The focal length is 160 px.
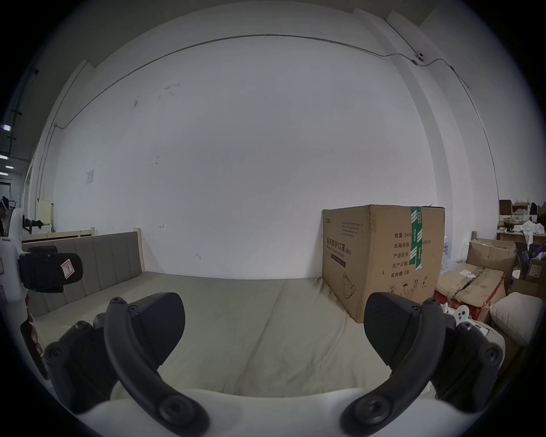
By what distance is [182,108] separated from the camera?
1.110 meters

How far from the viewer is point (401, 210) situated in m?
0.521

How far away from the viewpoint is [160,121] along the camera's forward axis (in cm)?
110.5

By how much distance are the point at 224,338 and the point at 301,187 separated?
101.8 cm

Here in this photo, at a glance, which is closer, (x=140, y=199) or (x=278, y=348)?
(x=278, y=348)

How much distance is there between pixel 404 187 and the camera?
3.774 feet

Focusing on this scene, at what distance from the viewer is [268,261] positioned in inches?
44.80

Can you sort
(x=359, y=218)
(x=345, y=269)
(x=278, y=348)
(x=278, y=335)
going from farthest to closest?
1. (x=345, y=269)
2. (x=359, y=218)
3. (x=278, y=335)
4. (x=278, y=348)

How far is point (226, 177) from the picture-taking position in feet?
3.699

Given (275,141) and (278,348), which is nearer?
(278,348)

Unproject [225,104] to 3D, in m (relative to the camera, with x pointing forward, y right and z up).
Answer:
(1.119, -0.403, 0.970)

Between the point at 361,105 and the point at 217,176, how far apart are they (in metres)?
1.454

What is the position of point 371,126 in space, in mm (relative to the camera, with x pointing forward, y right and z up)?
(1134, 893, 838)

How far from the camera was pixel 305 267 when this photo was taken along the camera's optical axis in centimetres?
114.4

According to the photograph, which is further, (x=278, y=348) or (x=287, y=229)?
(x=287, y=229)

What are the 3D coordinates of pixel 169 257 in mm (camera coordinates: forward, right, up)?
(1120, -847, -315)

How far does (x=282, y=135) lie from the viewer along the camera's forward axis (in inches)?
44.48

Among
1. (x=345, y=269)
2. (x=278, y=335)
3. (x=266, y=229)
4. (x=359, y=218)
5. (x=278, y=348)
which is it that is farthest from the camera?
(x=266, y=229)

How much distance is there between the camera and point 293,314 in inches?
25.64

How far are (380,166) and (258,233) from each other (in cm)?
116.8

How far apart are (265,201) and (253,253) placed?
378mm

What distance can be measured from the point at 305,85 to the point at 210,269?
177.3cm

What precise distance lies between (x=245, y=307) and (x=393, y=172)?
154.4cm
